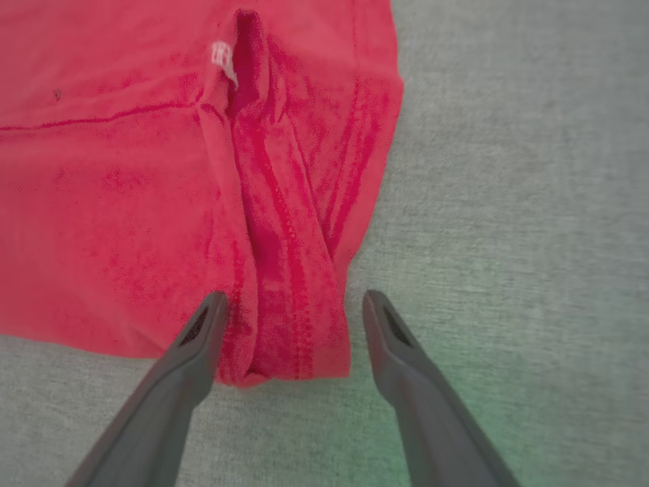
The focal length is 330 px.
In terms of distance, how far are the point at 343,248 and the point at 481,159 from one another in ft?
0.203

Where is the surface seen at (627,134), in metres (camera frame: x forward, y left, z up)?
(0.128, -0.109, 0.039)

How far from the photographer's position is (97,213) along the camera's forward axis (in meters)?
0.123

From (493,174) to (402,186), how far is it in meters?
0.032

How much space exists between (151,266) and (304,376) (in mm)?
67

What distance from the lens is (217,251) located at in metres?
0.114

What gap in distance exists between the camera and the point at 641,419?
10.6cm

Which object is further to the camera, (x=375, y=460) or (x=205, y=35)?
(x=205, y=35)

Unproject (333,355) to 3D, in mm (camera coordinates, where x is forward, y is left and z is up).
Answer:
(108, -3, -36)

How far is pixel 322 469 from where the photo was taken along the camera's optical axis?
0.359 feet

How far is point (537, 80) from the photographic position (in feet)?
0.446

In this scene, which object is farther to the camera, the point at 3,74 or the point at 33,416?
the point at 3,74

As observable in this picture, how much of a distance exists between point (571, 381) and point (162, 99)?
176 mm

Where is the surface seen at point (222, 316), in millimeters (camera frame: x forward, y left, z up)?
(93, 29, -21)

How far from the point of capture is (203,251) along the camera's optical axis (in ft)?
0.381

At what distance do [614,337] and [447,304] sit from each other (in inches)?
2.01

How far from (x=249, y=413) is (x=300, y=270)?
54mm

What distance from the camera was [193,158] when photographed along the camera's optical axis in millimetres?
124

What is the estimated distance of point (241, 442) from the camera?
11.3cm

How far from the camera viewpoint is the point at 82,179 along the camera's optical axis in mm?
125
